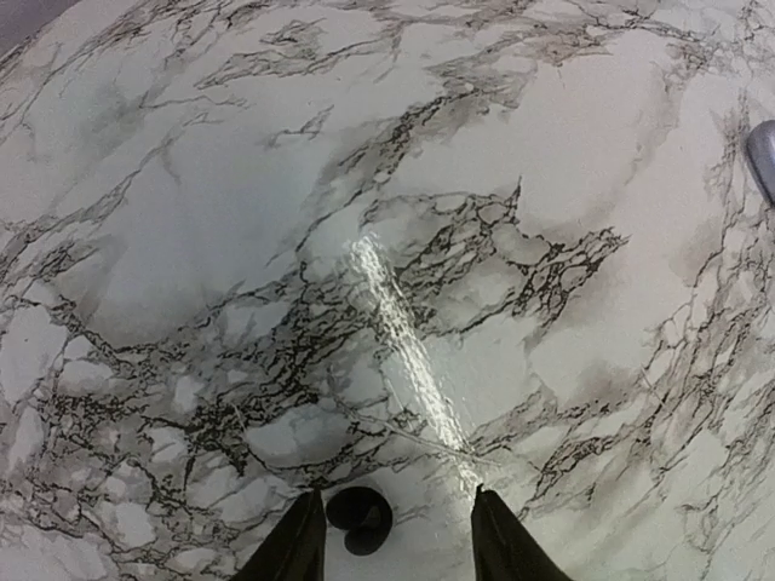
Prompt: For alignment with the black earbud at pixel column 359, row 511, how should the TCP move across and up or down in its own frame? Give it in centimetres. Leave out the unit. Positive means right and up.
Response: -1.4, -3.9

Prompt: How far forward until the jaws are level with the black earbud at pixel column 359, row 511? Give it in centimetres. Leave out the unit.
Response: 2.7

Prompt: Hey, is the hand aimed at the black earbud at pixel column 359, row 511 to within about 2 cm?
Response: No

